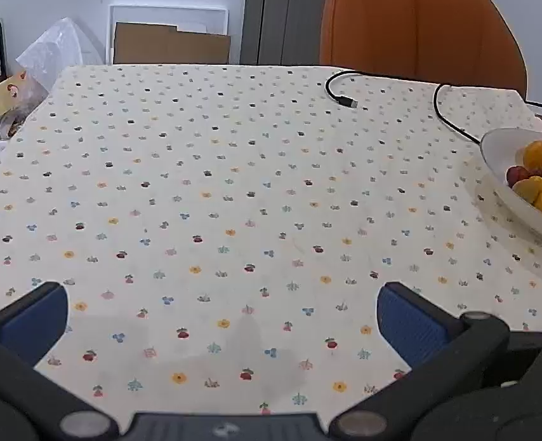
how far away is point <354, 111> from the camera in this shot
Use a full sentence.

Along the camera's viewing axis, point <354, 111> is 55.7 cm out.

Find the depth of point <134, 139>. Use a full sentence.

Point <134, 139> is at a depth of 44.4 cm.

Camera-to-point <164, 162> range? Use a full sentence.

Point <164, 162> has a depth from the camera of 41.7 cm.

